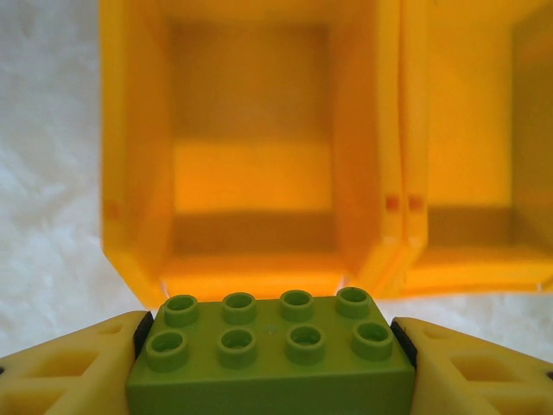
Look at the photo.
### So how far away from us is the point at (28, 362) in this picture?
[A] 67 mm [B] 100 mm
[A]

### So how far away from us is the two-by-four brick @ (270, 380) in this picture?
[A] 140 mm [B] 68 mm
[B]

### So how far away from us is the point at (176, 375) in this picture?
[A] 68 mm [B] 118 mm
[A]

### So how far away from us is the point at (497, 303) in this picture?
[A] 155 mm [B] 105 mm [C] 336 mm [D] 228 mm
[D]

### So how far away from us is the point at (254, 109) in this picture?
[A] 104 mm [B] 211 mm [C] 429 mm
[B]

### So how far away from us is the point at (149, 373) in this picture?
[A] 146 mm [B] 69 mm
[B]

